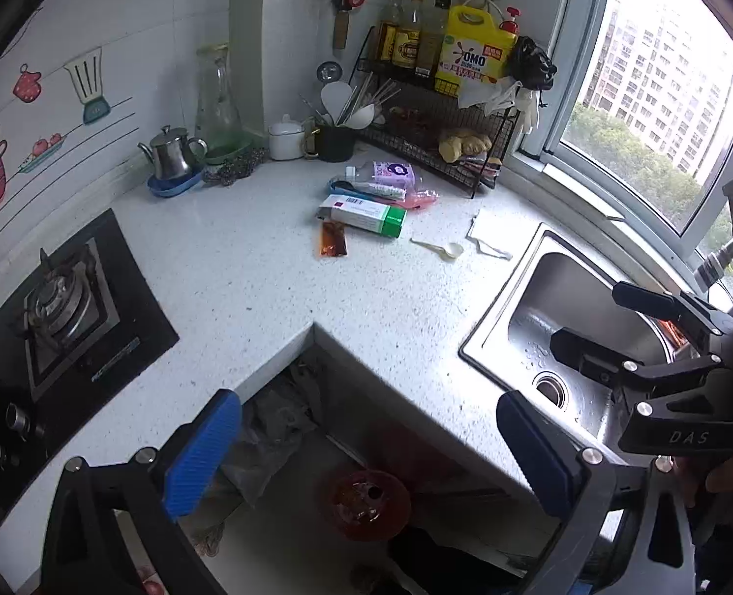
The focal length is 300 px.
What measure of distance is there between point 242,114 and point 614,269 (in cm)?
90.7

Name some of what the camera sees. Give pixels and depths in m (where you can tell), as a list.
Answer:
- white speckled counter (273,287): 0.359 m
- red bin (368,504): 0.767 m
- small steel pot (172,152): 0.421 m
- steel sink (575,323)
- crumpled white tissue (487,236): 0.468 m
- black gas hob (62,312)

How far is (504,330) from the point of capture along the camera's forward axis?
36.0cm

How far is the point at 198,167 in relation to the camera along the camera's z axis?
1.572 ft

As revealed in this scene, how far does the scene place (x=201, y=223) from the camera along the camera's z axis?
1.377 feet

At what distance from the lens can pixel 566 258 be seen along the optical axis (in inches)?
19.46

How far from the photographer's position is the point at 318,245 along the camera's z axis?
41.3 centimetres

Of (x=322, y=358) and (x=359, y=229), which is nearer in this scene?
(x=322, y=358)

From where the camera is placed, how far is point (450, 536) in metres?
0.753

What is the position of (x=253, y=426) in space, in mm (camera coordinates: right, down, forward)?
(-263, 300, 620)

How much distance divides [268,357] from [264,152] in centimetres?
42.6

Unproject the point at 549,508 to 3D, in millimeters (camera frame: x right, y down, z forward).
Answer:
(53, 60, 58)

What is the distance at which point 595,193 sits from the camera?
1.696 feet

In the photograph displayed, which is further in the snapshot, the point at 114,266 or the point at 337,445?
the point at 337,445

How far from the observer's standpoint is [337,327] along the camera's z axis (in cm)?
33.7

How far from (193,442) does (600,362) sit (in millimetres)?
155

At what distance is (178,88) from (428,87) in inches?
20.90

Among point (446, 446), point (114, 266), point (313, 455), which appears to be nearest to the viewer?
point (446, 446)
